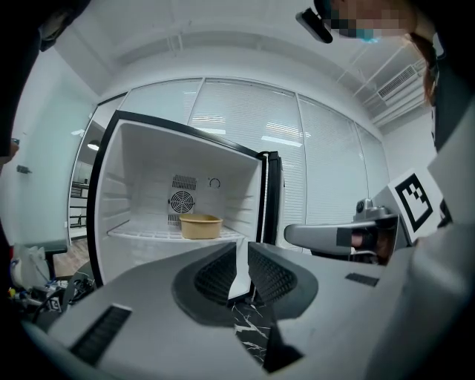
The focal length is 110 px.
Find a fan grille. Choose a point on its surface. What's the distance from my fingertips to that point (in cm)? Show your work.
Where the fingertips would meet: pixel (247, 240), depth ≈ 11.0 cm
Fan grille: pixel (182, 201), depth ≈ 37.9 cm
Forward = object depth - fingertip depth = 37.9 - 11.0 = 26.9 cm
Right of the fingertips ≈ -21.7 cm
Down from the fingertips ≈ -0.9 cm
Distance = sqrt(forward^2 + right^2 + down^2) = sqrt(26.9^2 + (-21.7)^2 + (-0.9)^2) = 34.6 cm
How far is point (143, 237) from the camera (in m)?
0.198
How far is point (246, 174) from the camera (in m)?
0.369
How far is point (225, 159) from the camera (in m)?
0.326
